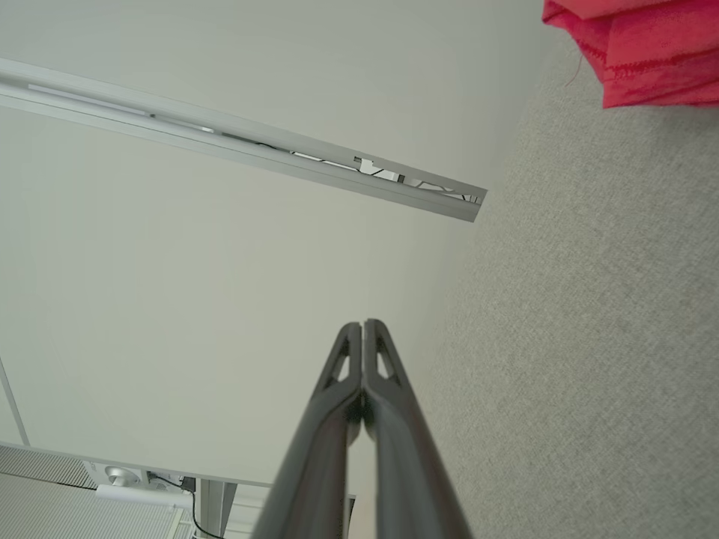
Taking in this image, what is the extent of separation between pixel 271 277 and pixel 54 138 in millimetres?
471

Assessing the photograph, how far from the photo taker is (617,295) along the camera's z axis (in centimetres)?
18.8

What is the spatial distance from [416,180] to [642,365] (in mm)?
588

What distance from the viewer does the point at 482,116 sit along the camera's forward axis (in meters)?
0.66

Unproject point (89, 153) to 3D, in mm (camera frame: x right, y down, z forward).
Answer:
(-507, -217, 698)

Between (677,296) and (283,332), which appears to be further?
(283,332)

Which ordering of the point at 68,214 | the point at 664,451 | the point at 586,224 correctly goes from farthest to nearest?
1. the point at 68,214
2. the point at 586,224
3. the point at 664,451

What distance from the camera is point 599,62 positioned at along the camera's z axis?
0.600ft

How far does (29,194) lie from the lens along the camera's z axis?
0.73m

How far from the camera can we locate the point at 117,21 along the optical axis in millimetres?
609

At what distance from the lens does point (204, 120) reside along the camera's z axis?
676 millimetres

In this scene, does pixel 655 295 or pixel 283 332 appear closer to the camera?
pixel 655 295

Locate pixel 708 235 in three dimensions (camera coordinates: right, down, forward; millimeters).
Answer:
(146, -14, 151)

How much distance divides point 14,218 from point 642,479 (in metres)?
1.05

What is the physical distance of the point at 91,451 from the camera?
1047mm

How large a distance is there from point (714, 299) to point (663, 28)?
0.11 m

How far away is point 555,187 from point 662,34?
0.13 m

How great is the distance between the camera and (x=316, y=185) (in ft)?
2.36

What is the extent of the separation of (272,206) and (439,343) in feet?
1.52

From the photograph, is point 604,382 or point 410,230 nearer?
point 604,382

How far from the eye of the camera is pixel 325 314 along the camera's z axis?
0.84 meters

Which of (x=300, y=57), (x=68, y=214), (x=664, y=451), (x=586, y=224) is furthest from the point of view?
(x=68, y=214)

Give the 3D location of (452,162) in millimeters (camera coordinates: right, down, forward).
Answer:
(170, -197, 694)
